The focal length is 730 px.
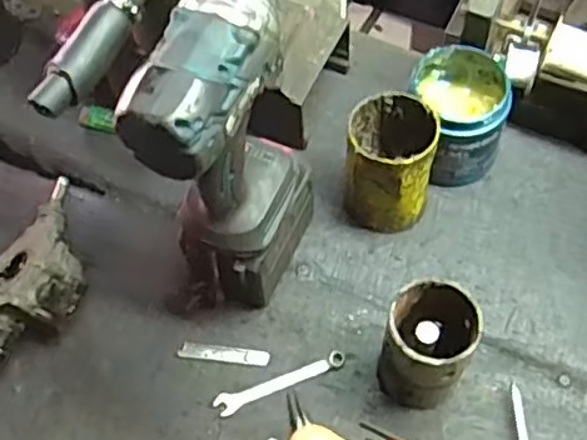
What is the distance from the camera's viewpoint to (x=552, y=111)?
69.0cm

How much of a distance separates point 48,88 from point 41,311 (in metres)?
0.22

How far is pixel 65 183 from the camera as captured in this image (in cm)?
72.7

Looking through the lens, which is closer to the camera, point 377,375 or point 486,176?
point 377,375

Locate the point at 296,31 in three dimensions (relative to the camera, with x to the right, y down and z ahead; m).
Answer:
(0.002, -0.176, 0.684)

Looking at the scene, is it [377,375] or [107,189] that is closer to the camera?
[377,375]

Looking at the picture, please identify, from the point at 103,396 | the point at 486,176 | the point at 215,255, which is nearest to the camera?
the point at 215,255

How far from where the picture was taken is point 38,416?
0.62m

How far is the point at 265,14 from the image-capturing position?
0.43 meters

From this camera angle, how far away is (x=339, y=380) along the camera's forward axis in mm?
611

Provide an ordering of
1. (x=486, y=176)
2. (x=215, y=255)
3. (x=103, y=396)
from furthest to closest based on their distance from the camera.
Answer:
(x=486, y=176) > (x=103, y=396) > (x=215, y=255)

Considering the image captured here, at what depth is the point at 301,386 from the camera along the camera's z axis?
61.0 centimetres

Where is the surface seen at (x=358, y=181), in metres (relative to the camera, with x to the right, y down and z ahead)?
(0.057, -0.033, 0.634)

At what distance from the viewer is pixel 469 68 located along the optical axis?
2.238 feet

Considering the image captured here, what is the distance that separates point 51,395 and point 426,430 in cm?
31.7

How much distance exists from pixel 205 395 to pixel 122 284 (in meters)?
0.14

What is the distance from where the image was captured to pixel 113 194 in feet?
2.42

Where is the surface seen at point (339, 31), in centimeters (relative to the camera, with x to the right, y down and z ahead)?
(4.5, -18.4, 71.0)

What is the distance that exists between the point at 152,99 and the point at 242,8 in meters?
0.08

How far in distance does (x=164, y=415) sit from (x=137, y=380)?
42 millimetres

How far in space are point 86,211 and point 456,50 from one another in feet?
1.24

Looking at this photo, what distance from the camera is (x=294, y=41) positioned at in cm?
68.1

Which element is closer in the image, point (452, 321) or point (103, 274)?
point (452, 321)
